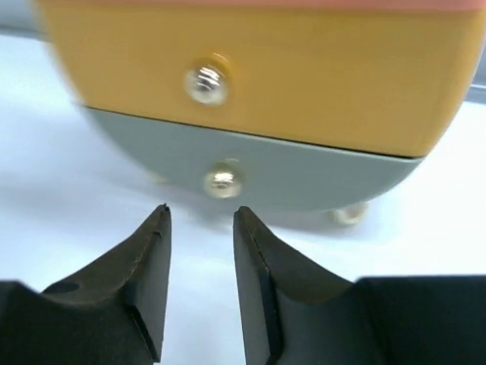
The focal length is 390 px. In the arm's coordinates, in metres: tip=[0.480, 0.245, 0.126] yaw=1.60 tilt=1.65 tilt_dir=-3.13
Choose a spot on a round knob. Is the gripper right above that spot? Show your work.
Round knob: pixel (206, 82)
Spot straight below the gripper: (243, 342)
Offset right in the image ≈ 0.004 m
Offset up in the image ≈ 0.073 m
Image right, in the arm's axes = (cos(yaw), sin(yaw)) = (cos(1.60), sin(1.60)) = (-0.029, 1.000)
Image up, in the arm's axes = (-sin(yaw), cos(yaw)) = (-1.000, -0.029)
Move = offset right * image right + offset up * image up = 0.004 * (-0.029, 1.000) + 0.073 * (-1.000, -0.029) = (-0.073, 0.002) m
New position = tip + move = (0.480, 0.245) + (-0.073, 0.002) = (0.407, 0.247) m
Length of the move = sqrt((-0.073)^2 + 0.002^2) = 0.073 m
Lined up (within 0.02 m)? 0.073 >= 0.02, so no
